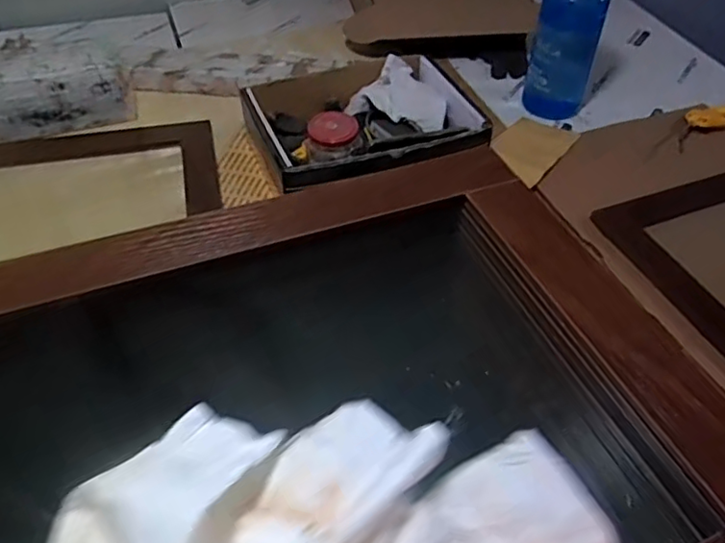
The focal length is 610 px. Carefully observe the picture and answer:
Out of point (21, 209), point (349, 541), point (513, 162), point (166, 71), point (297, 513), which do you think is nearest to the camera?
point (349, 541)

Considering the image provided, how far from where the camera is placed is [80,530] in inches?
10.35

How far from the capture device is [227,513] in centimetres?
26.4

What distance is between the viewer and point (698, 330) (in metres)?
0.706

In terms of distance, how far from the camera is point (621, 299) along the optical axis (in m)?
0.344

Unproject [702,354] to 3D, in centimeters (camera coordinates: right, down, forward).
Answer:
(39.7, 9.6, 68.8)

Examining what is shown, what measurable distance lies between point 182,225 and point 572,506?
28.6 cm

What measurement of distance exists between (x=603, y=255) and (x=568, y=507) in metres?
0.616

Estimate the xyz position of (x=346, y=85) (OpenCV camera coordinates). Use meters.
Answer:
(-0.023, -0.294, 0.968)

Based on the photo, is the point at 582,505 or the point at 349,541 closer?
the point at 349,541

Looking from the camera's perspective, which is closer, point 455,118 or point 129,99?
point 455,118

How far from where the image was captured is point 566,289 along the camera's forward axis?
1.191 ft

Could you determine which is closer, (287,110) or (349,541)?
(349,541)

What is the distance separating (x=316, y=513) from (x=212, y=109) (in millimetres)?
885

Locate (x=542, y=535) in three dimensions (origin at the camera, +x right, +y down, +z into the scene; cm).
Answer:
(7.8, 11.4, 25.8)

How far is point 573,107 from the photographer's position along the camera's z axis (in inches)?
41.56

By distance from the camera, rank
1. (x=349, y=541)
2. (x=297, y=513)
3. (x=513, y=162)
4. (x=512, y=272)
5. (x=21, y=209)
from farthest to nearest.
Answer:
(x=513, y=162) → (x=21, y=209) → (x=512, y=272) → (x=297, y=513) → (x=349, y=541)

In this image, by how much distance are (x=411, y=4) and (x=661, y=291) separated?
74.1cm

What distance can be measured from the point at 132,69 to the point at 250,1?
0.436m

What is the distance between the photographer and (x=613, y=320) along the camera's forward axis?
1.118ft

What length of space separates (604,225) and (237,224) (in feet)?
1.960

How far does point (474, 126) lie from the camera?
34.26 inches

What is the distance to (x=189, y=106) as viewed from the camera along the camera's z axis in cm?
104.3
